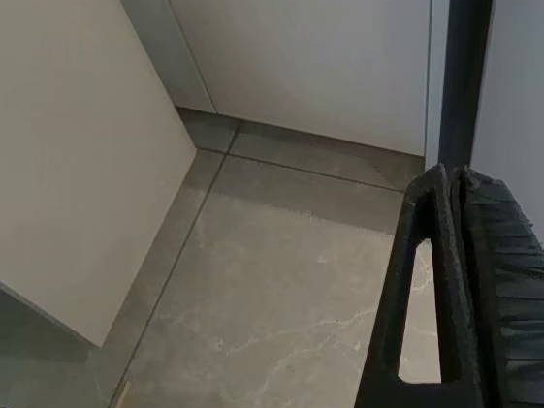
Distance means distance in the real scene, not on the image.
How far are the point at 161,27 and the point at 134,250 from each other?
292 mm

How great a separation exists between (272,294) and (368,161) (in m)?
0.254

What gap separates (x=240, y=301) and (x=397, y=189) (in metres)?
0.287

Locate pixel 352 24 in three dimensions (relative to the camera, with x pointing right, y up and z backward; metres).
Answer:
(0.091, 0.204, -0.711)

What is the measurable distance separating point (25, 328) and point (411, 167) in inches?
23.90

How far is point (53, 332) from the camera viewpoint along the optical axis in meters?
0.960

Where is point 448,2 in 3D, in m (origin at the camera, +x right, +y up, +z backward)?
(0.184, 0.213, -0.637)

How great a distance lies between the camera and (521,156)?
27.28 inches

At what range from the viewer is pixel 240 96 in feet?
3.093

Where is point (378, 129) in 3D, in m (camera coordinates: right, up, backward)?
(0.154, 0.108, -0.899)

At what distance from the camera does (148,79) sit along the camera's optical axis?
32.40 inches

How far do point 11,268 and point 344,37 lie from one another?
0.427 meters

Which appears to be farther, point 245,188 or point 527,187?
point 245,188

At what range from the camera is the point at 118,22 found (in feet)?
2.430

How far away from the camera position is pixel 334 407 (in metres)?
0.830

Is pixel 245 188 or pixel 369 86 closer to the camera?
pixel 369 86

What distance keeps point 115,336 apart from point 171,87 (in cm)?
37.2

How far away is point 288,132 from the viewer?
1.036 m

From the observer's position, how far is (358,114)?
88.4 cm

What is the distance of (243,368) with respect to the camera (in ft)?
2.889
